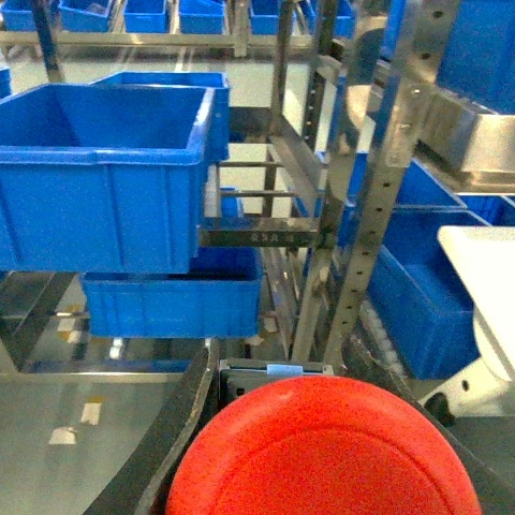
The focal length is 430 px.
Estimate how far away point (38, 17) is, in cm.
108.3
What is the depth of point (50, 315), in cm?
117.5
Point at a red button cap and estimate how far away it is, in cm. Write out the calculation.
Position in the image: (320, 450)
Endpoints: (191, 444), (450, 444)
Apparent size = 450 - 191 = 259 px
Real size ≈ 3.8 cm
Distance = focal length · real size / apparent size = 430 · 3.8 / 259 = 6.3 cm
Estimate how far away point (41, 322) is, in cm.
111.7
